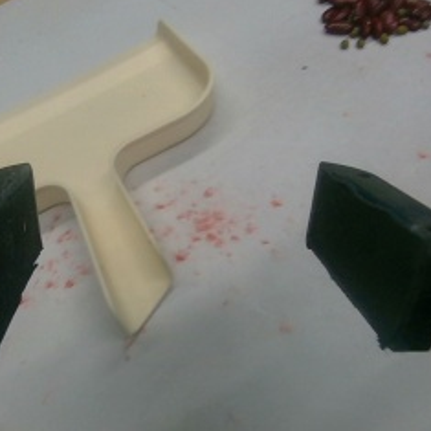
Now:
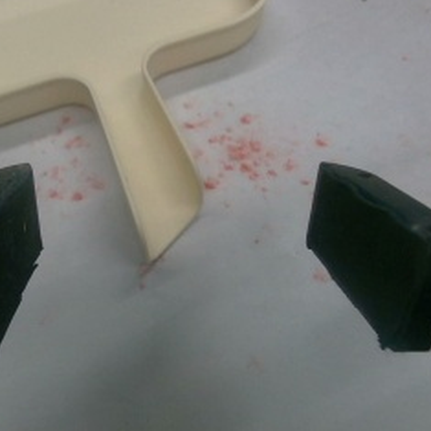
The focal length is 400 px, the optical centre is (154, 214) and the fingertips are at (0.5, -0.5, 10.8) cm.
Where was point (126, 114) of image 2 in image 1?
[105, 204]
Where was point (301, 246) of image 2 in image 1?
[265, 302]
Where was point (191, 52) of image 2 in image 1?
[154, 143]
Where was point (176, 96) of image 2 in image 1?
[147, 182]
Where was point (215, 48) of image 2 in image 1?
[176, 135]
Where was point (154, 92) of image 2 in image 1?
[120, 185]
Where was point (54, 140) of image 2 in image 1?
[47, 237]
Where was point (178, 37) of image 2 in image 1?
[139, 134]
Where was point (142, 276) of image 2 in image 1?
[126, 348]
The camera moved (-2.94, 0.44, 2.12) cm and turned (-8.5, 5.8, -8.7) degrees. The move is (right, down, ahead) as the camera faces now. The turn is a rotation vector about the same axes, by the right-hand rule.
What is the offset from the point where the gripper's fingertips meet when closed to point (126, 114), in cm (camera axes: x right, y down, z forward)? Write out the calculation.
Same point in image 1: (105, 204)
Lens distortion: small
Corrected for the turn = (105, 204) rotated by (8.5, -5.8, 8.7) degrees = (69, 133)
Parallax in x = 69 − 126 = -57 px
Pixels from centre = 69 − 154 = -85 px
Depth = (focal length × move right − pixels from centre × move ahead) / parallax = (400 × (-2.94) − (-85) × 2.12) / (-57) = (-1176 − (-180.2)) / (-57) = -995.8 / (-57) = 17.5 cm
Right of the camera = (x − centre x) × depth / focal length = (126 − 154) × 17.5 / 400 = -1.2 cm
Down from the camera = (y − centre y) × depth / focal length = (114 − 214) × 17.5 / 400 = -4.4 cm
From the fingertips = (right, down, depth) − fingertips = (-1.2, -4.4, 17.5) − (0.5, -0.5, 10.8) = (-1.7, -3.9, 6.7) cm
Would closing now pinch that exact spot? no
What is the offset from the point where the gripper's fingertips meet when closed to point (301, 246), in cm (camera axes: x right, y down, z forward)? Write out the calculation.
Same point in image 1: (265, 302)
Lens distortion: small
Corrected for the turn = (265, 302) rotated by (8.5, -5.8, 8.7) degrees = (211, 252)
Parallax in x = 211 − 301 = -90 px
Pixels from centre = 211 − 154 = 57 px
Depth = (focal length × move right − pixels from centre × move ahead) / parallax = (400 × (-2.94) − 57 × 2.12) / (-90) = (-1176 − 120.84) / (-90) = -1296.84 / (-90) = 14.4 cm
Right of the camera = (x − centre x) × depth / focal length = (301 − 154) × 14.4 / 400 = 5.3 cm
Down from the camera = (y − centre y) × depth / focal length = (246 − 214) × 14.4 / 400 = 1.2 cm
From the fingertips = (right, down, depth) − fingertips = (5.3, 1.2, 14.4) − (0.5, -0.5, 10.8) = (4.8, 1.7, 3.6) cm
Would closing now pinch that exact spot? no
